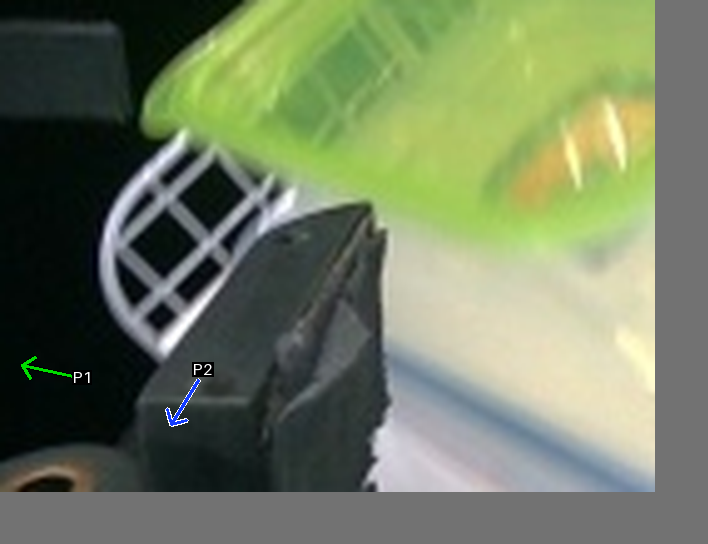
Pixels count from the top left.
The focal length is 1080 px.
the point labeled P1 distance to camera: 51.4 inches
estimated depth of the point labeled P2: 3.0 inches
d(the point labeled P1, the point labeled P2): 50.2 inches
